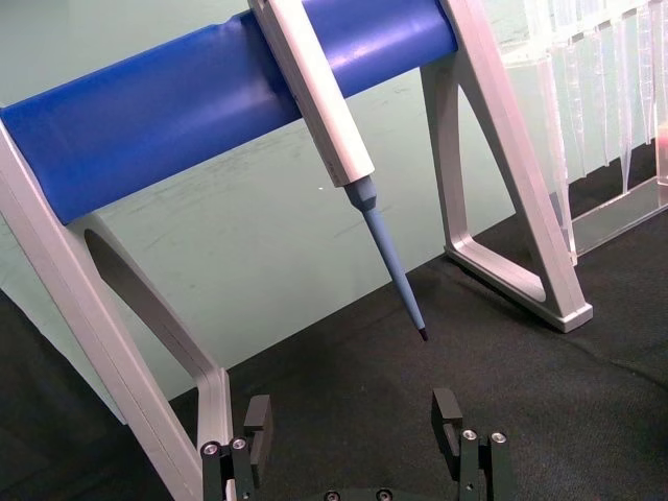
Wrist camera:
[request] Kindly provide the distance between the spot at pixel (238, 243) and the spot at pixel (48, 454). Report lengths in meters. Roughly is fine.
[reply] 0.39 meters
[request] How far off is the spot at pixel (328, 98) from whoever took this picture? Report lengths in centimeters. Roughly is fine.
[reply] 22 centimeters
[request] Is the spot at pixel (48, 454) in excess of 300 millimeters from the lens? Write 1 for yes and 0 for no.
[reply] 1
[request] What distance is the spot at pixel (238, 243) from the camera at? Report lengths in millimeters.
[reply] 673 millimeters
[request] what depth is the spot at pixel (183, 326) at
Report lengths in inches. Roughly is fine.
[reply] 14 inches
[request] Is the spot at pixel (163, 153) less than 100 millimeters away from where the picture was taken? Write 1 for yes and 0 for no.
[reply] 0
